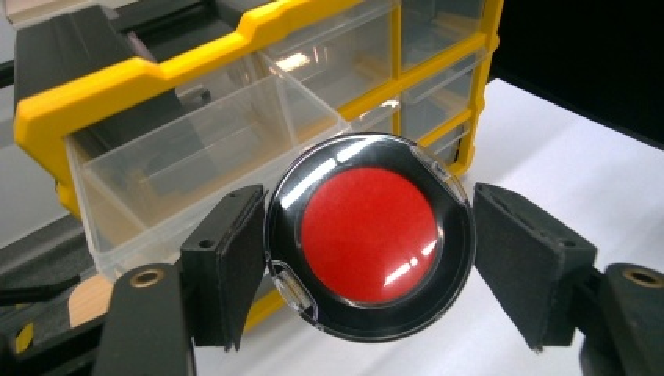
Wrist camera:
Input: Out of the organizer near [96, 86] and the spot at [288, 19], which is closer in?
Output: the organizer near [96, 86]
Input: Compute the depth of the spot at [212, 312] in camera coordinates. Use cm.
Output: 6.8 centimeters
Input: Say which is more distant from the camera: the spot at [395, 300] or the spot at [503, 334].
Output: the spot at [503, 334]
